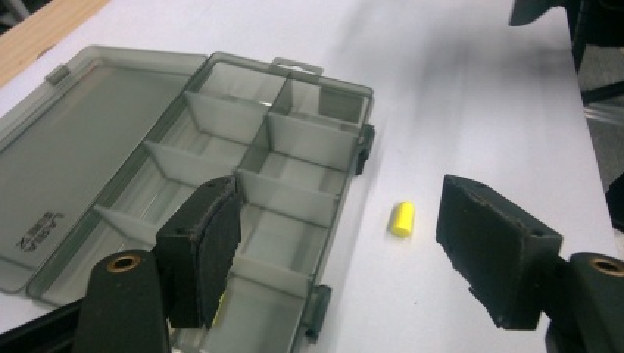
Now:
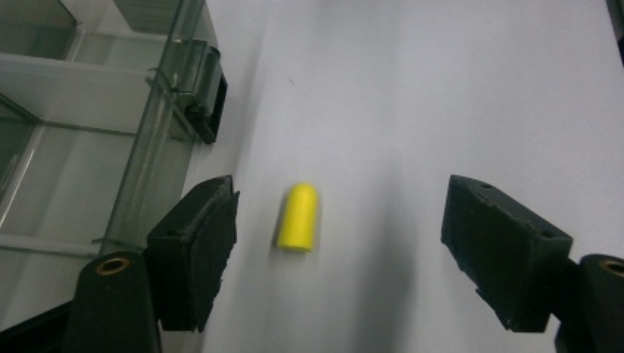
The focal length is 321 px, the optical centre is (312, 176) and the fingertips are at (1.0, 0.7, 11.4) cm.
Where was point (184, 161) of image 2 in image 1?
[347, 181]
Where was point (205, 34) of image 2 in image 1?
[370, 122]
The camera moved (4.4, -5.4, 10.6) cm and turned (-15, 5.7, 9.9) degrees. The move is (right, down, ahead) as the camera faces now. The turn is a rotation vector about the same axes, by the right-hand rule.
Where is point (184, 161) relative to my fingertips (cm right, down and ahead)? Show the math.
Same point in image 1: (347, 181)
Lens distortion: small
Corrected for the turn = (347, 181) rotated by (15, -5.7, -9.9) degrees = (308, 92)
Disparity in x = 308 - 184 = 124 px
Pixels from centre = 308 - 312 = -4 px
Depth = (focal length × move right - pixels from centre × move ahead) / disparity = (321 × 4.4 - (-4) × 10.6) / 124 = (1412.4 - (-42.4)) / 124 = 1454.8 / 124 = 11.7 cm
Right of the camera = (x - centre x) × depth / focal length = (184 - 312) × 11.7 / 321 = -4.7 cm
Down from the camera = (y - centre y) × depth / focal length = (161 - 176) × 11.7 / 321 = -0.5 cm
From the fingertips = (right, down, depth) - fingertips = (-4.7, -0.5, 11.7) - (1.0, 0.7, 11.4) = (-5.7, -1.2, 0.3) cm
Between the fingers? no
